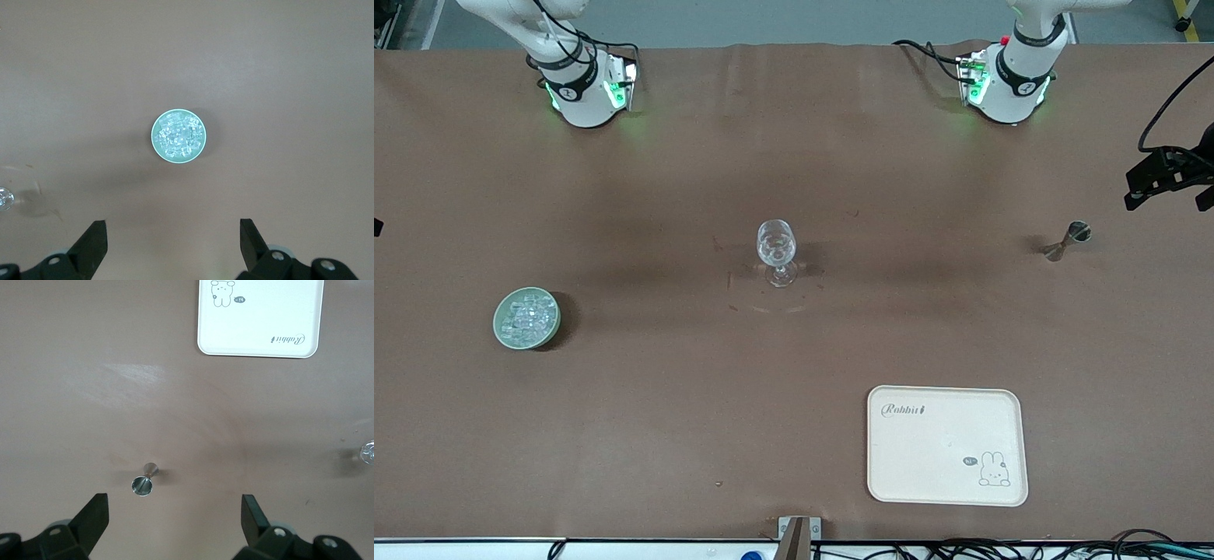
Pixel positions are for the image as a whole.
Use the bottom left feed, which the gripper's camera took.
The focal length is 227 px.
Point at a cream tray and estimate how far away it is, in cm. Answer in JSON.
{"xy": [259, 318], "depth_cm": 57.2}
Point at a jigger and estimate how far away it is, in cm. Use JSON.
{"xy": [145, 482], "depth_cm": 52.2}
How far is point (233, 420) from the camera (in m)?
0.606
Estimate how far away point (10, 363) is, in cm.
58.6
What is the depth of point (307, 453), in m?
0.619
